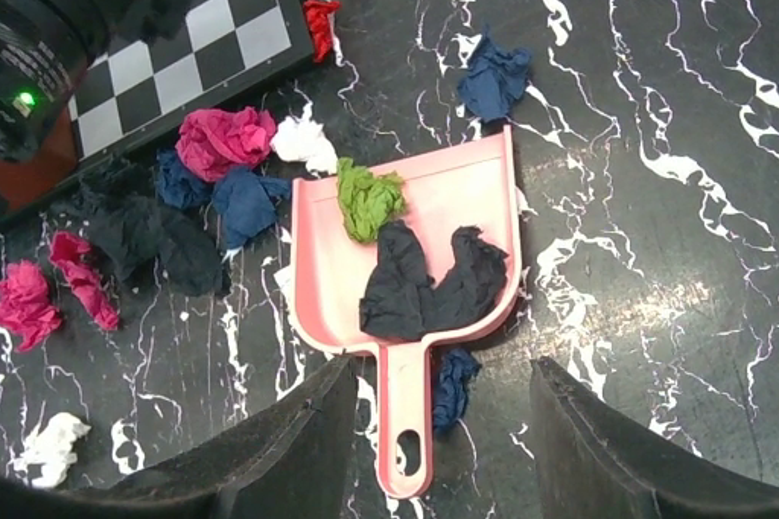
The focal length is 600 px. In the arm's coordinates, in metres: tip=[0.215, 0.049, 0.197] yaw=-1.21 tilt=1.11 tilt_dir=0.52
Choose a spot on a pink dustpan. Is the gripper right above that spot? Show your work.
Pink dustpan: pixel (461, 184)
Where the gripper would land: (547, 401)
Error right in the picture ~ -0.046 m
Error up in the picture ~ 0.130 m
Picture right, in the arm's axes = (cos(yaw), sin(yaw)) = (cos(-1.21), sin(-1.21)) = (0.353, -0.936)
Picture up, in the arm's axes = (-sin(yaw), cos(yaw)) = (0.936, 0.353)
Move = error right * picture right + error up * picture up = -0.046 * (0.353, -0.936) + 0.130 * (0.936, 0.353) = (0.105, 0.089) m
Target = tip + move = (0.215, 0.049) + (0.105, 0.089) = (0.320, 0.138) m
Distance to move = sqrt(0.105**2 + 0.089**2) = 0.138 m
Lined up (within 0.02 m)? 0.138 >= 0.02, so no
